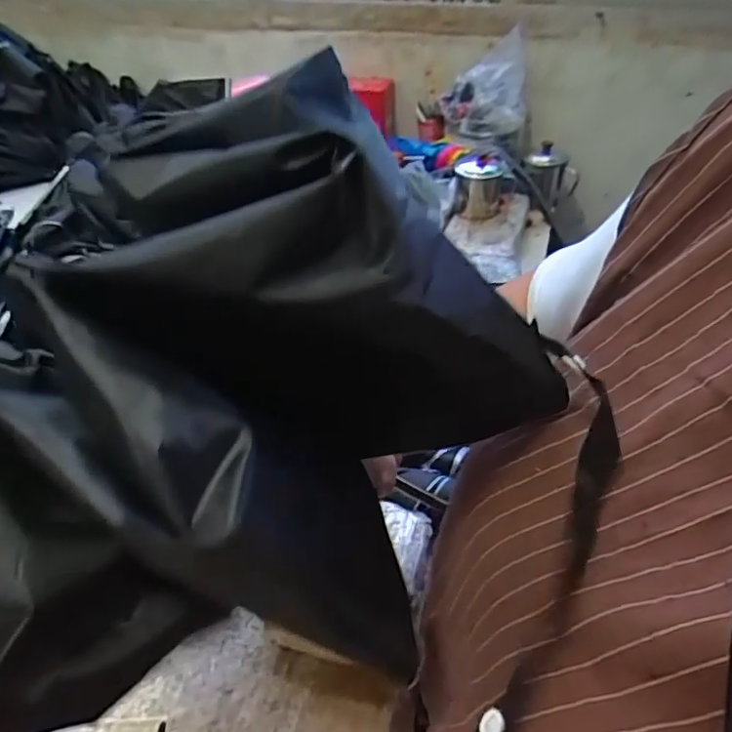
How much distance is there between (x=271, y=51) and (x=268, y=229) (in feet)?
4.30

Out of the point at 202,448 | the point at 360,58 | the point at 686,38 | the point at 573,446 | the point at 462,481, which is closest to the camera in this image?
the point at 202,448

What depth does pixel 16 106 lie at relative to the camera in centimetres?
126.3

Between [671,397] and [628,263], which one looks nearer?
[671,397]

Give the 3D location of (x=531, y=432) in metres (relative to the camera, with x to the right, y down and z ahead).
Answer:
(0.079, 0.032, 0.271)

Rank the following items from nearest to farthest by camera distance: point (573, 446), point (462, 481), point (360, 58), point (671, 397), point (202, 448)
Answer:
point (202, 448) → point (671, 397) → point (573, 446) → point (462, 481) → point (360, 58)

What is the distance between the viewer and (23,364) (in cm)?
32.1

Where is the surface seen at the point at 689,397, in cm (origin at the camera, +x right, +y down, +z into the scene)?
(12.0, 1.2, 21.2)

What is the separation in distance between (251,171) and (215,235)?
0.102 feet

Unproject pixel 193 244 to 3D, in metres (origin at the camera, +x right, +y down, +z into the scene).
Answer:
(-0.058, -0.041, 0.191)

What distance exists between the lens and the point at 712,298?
222 mm

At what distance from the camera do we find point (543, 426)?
26.8 cm

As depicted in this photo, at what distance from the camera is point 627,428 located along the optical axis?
0.23 meters

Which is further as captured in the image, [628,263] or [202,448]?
[628,263]

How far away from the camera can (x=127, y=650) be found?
9.27 inches

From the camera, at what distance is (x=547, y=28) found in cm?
110.3

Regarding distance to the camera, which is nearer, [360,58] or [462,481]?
[462,481]

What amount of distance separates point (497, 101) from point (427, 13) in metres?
0.27

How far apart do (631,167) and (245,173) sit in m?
1.27

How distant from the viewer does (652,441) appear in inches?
8.60

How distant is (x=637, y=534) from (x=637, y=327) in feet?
0.29

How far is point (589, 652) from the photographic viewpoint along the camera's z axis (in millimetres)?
196

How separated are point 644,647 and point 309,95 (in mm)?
255
